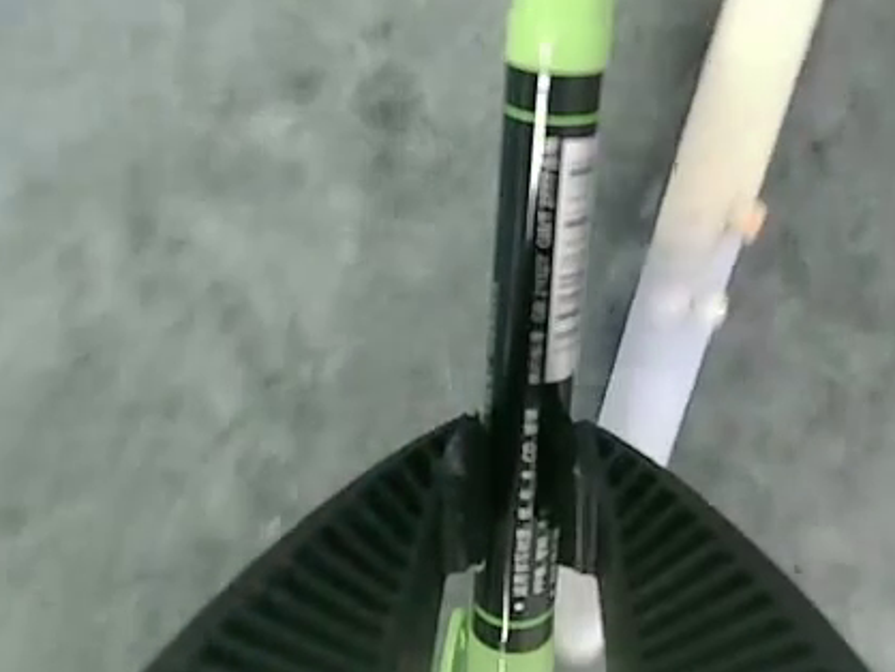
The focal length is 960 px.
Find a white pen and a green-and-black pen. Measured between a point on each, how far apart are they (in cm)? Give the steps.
White pen: pixel (744, 150), depth: about 13.3 cm
Green-and-black pen: pixel (547, 302), depth: about 11.6 cm
Offset in the image plane: about 3.4 cm
Depth offset = 13.3 - 11.6 = 1.7 cm
Distance = sqrt(offset in the image plane^2 + depth offset^2) = sqrt(3.4^2 + 1.7^2) = 3.8 cm
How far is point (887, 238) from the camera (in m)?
0.147
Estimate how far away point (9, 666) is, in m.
0.166
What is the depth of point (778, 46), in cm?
12.8
